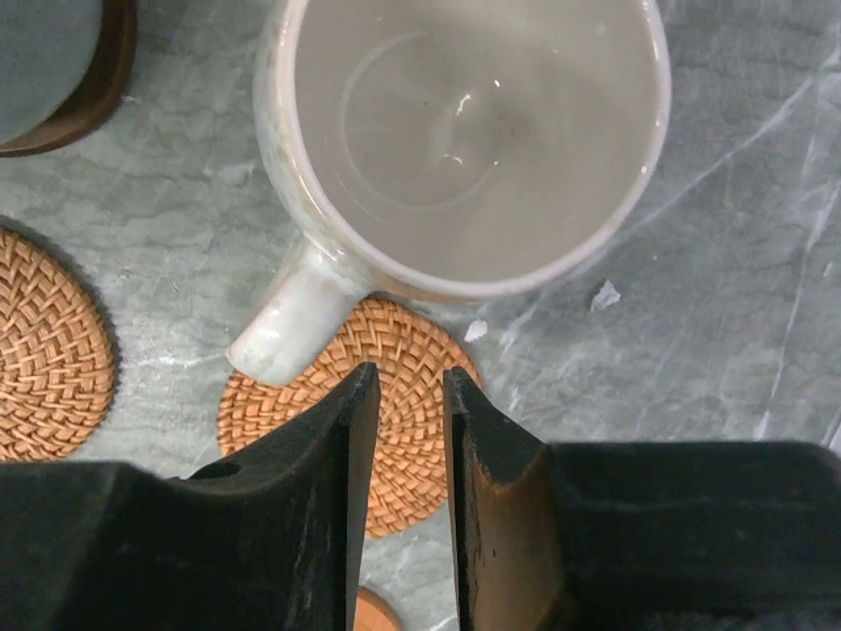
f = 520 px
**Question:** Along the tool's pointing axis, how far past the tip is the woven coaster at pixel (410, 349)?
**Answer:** ~36 millimeters

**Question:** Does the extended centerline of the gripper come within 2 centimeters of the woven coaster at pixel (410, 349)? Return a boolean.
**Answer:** false

